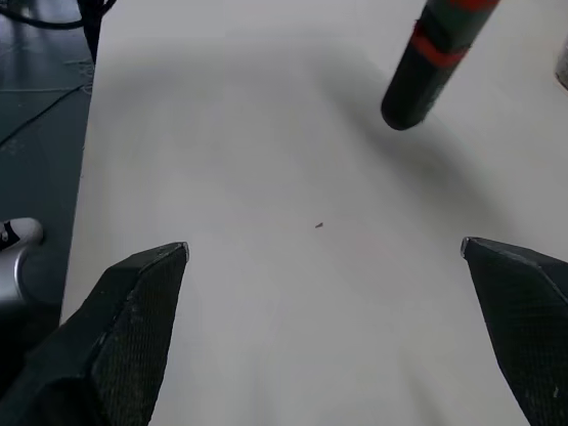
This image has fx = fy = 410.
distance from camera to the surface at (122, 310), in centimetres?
6.5cm.

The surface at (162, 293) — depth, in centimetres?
8.3cm.

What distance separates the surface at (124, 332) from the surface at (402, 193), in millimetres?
260mm.

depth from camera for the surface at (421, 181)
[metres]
0.304m.

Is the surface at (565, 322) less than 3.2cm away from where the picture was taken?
No.

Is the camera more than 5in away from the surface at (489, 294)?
No.

